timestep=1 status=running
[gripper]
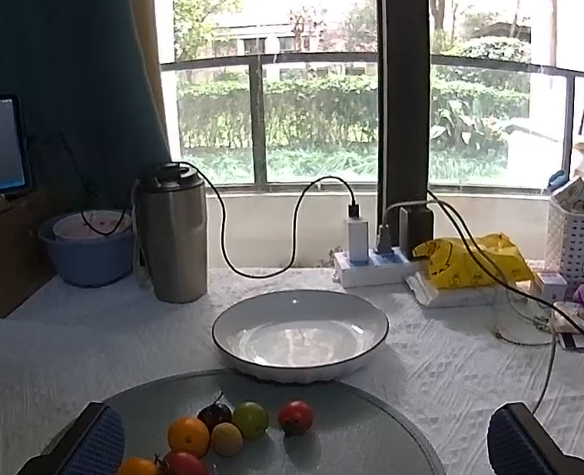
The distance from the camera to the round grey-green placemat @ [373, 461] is 0.317 m.
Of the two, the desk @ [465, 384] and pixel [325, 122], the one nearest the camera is the desk @ [465, 384].
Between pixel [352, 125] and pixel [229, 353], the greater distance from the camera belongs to pixel [352, 125].
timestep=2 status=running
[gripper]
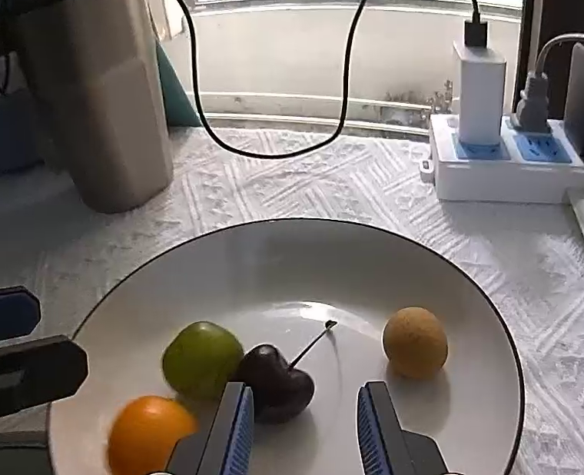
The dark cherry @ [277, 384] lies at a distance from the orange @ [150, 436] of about 0.048 m.
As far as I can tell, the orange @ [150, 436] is 0.143 m from the camera.
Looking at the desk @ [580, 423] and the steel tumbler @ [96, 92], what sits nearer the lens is the desk.
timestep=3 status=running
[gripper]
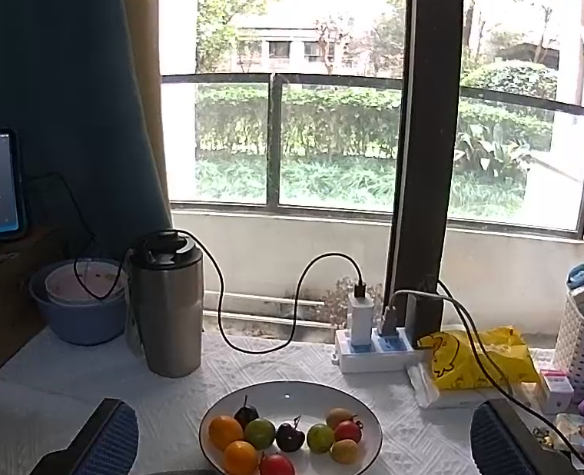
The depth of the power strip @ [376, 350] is 0.586 m.
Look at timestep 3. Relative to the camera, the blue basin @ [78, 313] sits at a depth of 0.565 m.
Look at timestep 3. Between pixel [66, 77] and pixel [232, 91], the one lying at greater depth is pixel [232, 91].
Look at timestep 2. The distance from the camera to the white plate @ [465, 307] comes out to 0.181 m.
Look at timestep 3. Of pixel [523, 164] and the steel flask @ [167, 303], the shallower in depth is the steel flask @ [167, 303].
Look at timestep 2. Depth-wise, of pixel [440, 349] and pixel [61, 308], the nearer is pixel [440, 349].
